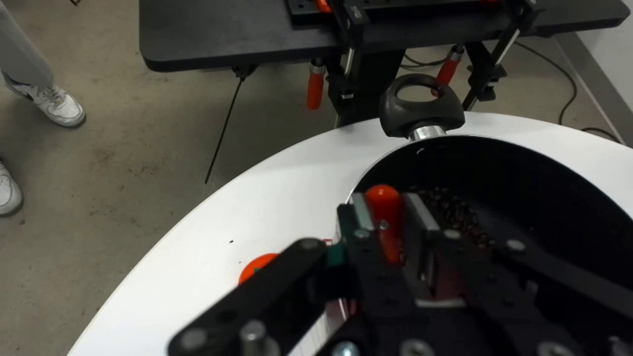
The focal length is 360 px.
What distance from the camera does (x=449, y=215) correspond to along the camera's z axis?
1.226 ft

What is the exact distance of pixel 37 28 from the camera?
1.49 m

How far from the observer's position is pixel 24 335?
3.120 feet

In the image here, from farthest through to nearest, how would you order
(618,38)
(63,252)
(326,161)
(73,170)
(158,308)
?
(618,38)
(73,170)
(63,252)
(326,161)
(158,308)

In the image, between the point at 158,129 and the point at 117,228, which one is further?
the point at 158,129

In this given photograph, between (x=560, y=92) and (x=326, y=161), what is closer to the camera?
(x=326, y=161)

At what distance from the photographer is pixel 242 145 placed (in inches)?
50.86

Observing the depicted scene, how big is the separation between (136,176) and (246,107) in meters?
0.46

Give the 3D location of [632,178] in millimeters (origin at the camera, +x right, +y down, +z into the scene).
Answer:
(391, 0, 448)

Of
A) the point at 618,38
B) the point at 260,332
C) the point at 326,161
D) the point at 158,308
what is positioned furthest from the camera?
the point at 618,38

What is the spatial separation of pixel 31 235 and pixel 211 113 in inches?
26.37

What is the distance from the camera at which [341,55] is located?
1.314ft

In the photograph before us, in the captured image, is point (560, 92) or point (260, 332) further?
point (560, 92)

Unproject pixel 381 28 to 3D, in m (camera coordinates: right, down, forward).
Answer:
(0.074, -0.166, 0.404)

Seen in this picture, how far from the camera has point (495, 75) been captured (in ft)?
1.48

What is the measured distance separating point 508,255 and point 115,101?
58.91 inches

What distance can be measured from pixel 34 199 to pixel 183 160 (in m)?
0.45

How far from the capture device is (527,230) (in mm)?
369

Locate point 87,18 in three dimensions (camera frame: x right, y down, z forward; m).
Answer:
(-0.981, -0.688, 1.559)

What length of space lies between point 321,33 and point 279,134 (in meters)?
0.95

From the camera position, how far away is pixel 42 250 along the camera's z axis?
1.05m

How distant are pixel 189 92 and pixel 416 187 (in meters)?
1.23

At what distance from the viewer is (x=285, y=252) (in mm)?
115
